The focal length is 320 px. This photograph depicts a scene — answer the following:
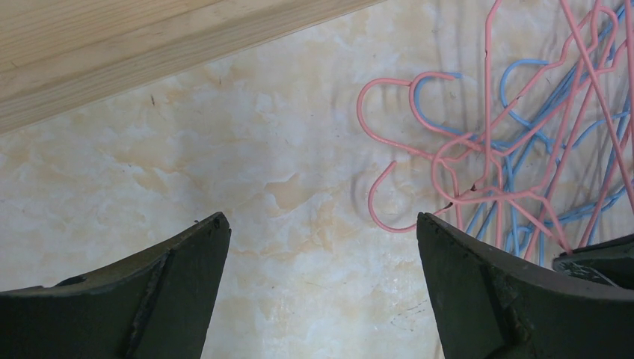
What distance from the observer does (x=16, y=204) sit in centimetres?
24.8

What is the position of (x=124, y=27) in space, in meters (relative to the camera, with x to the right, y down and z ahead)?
(-0.159, -0.122, 0.256)

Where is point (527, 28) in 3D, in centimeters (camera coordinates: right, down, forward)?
(20.2, -15.0, 31.5)

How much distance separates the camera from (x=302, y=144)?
281 millimetres

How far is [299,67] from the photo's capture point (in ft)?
0.923

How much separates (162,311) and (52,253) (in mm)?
235

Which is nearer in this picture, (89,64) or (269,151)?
(89,64)

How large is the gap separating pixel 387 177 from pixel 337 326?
0.458 feet

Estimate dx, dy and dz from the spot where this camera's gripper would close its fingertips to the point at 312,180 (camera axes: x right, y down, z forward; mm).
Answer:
(-8, -18, 133)

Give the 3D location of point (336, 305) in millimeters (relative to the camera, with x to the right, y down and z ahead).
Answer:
(12, 111, 285)

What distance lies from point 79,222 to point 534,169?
409mm

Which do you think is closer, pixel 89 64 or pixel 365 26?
pixel 89 64

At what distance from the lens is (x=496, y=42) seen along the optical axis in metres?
0.310

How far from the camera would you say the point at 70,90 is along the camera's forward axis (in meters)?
0.223

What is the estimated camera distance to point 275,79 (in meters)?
0.278

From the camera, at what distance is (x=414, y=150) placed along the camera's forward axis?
0.297 metres

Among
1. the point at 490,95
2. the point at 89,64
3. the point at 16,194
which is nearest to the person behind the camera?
the point at 89,64

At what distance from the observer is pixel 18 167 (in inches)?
9.76

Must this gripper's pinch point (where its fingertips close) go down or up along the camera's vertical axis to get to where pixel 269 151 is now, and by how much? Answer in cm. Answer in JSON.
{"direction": "up", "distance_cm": 4.3}

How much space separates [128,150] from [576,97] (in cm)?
42.3

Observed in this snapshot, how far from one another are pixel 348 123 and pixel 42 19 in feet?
0.828

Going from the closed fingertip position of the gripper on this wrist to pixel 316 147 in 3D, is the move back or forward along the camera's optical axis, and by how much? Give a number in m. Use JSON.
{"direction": "forward", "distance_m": 0.134}

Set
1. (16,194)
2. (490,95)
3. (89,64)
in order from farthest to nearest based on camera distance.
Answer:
1. (490,95)
2. (16,194)
3. (89,64)

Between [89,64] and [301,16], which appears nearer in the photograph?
[89,64]

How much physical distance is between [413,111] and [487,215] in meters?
0.122

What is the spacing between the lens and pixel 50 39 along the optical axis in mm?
248

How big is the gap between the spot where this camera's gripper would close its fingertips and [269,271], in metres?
0.148
